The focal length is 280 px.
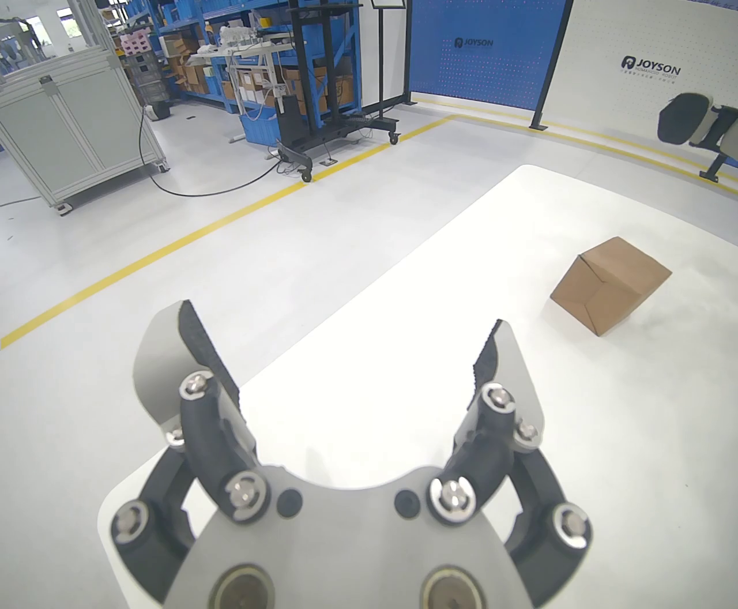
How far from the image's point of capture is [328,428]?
282mm

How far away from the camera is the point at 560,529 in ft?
0.189

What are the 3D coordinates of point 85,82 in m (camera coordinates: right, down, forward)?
(-1.904, -1.618, 1.726)

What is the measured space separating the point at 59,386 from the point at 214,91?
14.286 feet

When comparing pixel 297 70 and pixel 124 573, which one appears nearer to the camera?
pixel 124 573

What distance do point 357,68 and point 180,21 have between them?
2.686 metres

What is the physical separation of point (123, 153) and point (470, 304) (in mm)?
2951

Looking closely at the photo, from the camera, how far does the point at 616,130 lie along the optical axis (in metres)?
2.107

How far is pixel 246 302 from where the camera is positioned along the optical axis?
126.7 cm

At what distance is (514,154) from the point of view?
7.010 feet

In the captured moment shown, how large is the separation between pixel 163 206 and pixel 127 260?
62.3cm

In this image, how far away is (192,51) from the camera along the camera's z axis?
3683 millimetres

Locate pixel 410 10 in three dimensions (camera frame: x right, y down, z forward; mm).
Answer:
(600, -3084, 2622)

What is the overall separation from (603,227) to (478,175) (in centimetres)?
169.1

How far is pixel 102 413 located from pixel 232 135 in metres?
3.067

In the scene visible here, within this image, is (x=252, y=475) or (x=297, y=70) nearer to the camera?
(x=252, y=475)

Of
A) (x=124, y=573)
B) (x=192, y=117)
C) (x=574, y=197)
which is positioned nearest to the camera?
(x=124, y=573)

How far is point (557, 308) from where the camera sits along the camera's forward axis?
0.379 m

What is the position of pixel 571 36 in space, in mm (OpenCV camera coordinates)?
(1744, -2177, 1937)

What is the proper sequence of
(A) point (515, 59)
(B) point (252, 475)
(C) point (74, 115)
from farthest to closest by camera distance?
(A) point (515, 59)
(C) point (74, 115)
(B) point (252, 475)

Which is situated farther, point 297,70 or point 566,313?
point 297,70

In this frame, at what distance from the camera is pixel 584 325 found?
0.358 metres

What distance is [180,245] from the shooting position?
63.28 inches
